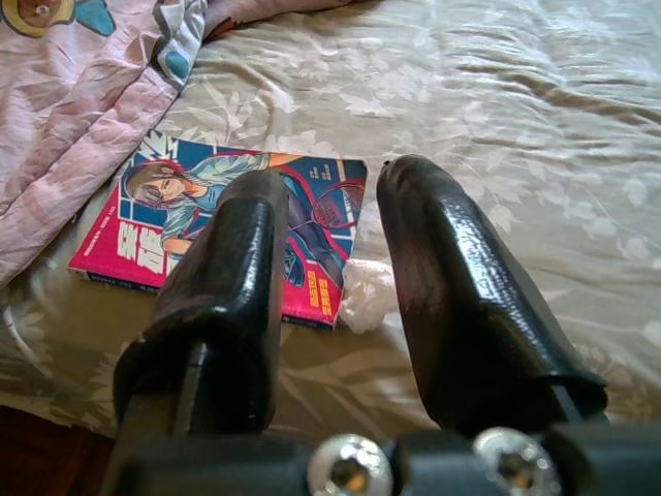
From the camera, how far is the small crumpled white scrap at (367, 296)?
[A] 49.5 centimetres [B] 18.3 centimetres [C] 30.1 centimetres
[C]
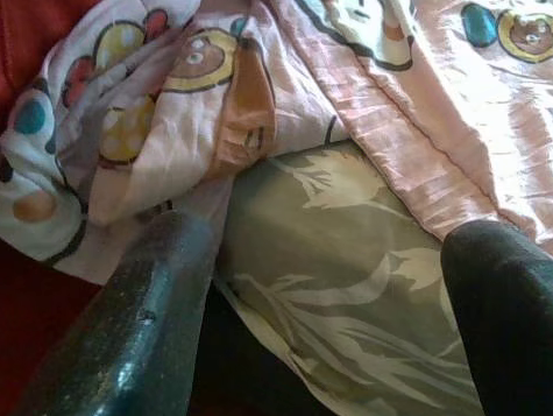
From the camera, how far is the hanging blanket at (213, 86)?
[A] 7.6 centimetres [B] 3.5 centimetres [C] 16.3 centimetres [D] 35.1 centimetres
[D]
